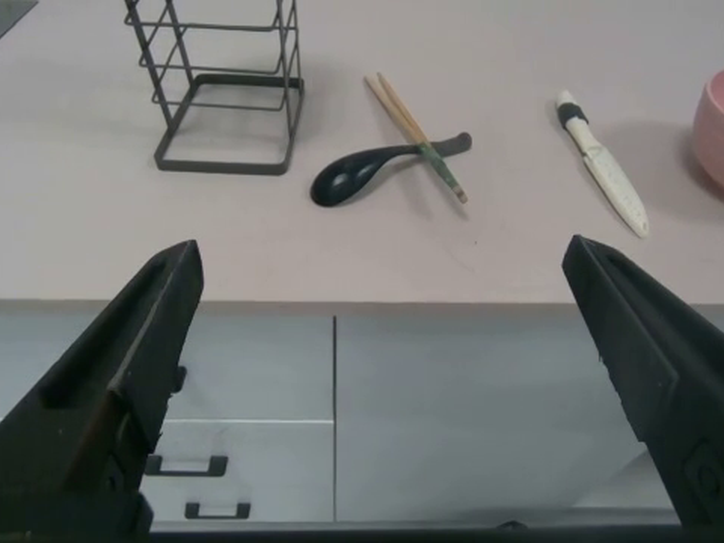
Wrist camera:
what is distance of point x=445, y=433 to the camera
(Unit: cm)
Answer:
It's about 55.8 cm away.
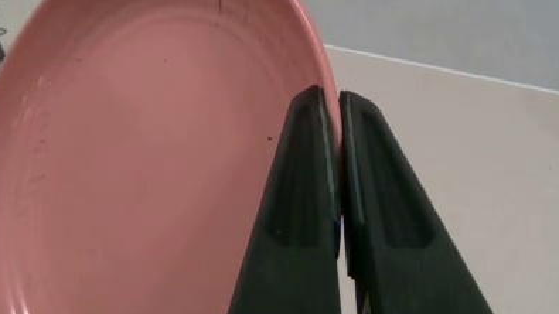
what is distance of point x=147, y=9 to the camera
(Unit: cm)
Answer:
It's about 17.1 cm away.
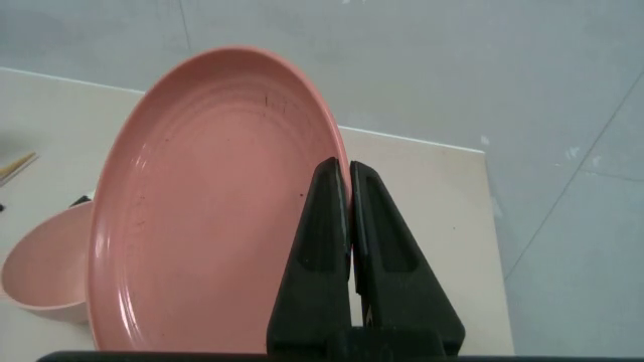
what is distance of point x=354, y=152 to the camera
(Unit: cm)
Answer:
It's about 62.6 cm away.
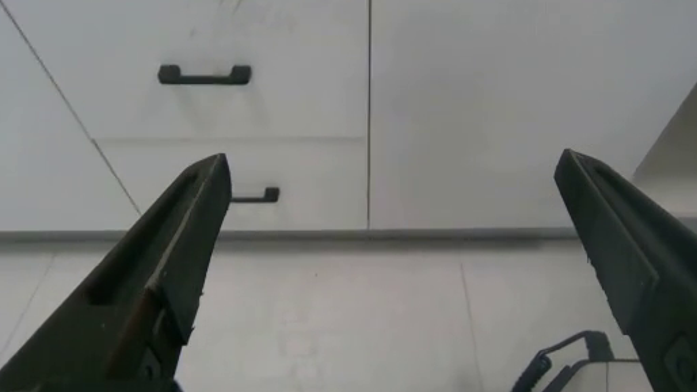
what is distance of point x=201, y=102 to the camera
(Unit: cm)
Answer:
It's about 53.0 cm away.
